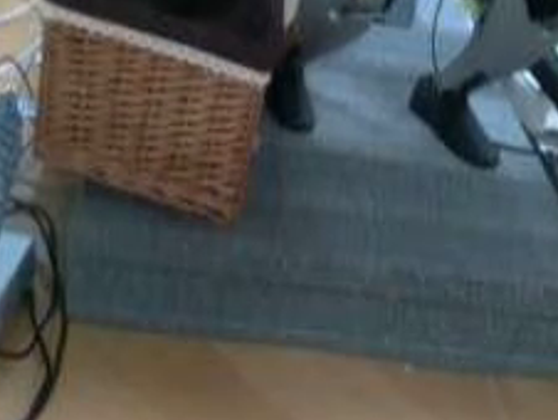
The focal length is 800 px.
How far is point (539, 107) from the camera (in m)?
1.67
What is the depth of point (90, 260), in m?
1.08
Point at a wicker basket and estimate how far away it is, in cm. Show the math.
Pixel: (151, 117)
Edge pixels: (43, 82), (252, 150)
Span in the image = √((252 - 43)² + (150 - 82)²) = 220 px
Real span ≈ 28.5 cm
Depth = focal length · real span / span in the image = 800 · 28.5 / 220 = 103.6 cm
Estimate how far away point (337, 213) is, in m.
1.19
